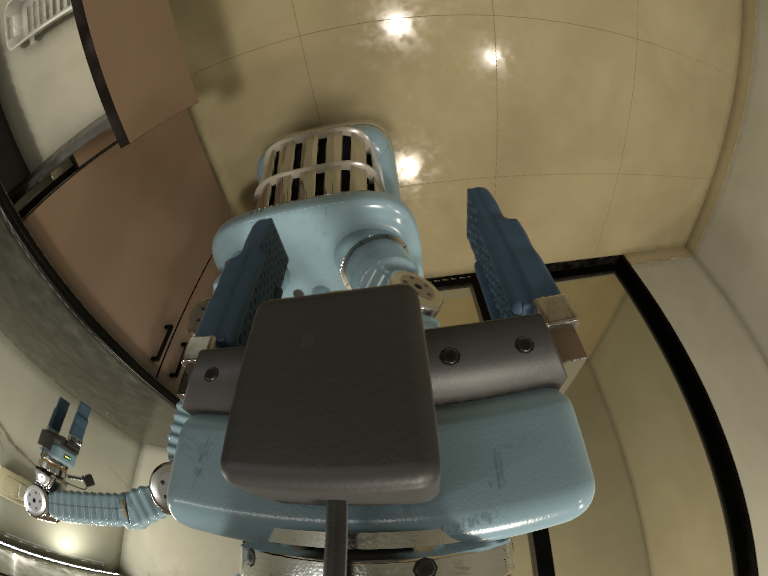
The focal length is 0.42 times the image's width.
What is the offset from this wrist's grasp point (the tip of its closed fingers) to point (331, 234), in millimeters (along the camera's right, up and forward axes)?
(-106, 83, 514)

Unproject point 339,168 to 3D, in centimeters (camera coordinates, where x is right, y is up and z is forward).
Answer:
(-11.3, 30.3, 76.7)

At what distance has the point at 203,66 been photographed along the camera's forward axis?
0.759 metres

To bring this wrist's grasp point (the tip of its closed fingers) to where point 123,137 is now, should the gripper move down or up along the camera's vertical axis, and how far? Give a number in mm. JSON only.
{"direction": "up", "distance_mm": 137}

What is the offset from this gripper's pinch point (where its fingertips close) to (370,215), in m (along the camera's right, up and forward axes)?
(-0.021, 0.117, 0.488)

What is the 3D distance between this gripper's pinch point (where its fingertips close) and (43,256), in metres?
0.615

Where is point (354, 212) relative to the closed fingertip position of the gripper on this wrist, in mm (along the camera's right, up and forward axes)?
(-54, 123, 483)

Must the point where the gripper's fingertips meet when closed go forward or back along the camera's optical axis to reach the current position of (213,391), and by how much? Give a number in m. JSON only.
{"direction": "back", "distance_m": 0.085}

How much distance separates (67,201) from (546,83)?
1.378 m

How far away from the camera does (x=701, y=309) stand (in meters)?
1.041

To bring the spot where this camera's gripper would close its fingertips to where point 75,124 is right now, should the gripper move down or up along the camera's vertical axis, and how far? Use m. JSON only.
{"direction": "up", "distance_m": 0.263}

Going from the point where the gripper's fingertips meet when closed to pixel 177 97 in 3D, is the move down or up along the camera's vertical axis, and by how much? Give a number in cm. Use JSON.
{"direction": "up", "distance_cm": 23.8}

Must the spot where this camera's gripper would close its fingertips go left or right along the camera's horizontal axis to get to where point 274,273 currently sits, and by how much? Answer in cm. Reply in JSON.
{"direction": "left", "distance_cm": 4.6}

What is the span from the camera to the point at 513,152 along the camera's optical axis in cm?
104.1

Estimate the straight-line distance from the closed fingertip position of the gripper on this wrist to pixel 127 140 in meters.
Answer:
0.324

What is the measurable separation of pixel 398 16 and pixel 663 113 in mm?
1154

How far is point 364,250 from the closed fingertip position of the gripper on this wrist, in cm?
47.8

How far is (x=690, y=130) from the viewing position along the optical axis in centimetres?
85.7

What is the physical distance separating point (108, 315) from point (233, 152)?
0.744m

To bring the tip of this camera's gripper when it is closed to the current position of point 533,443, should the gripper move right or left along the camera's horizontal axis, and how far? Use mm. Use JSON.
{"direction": "right", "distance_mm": 35}
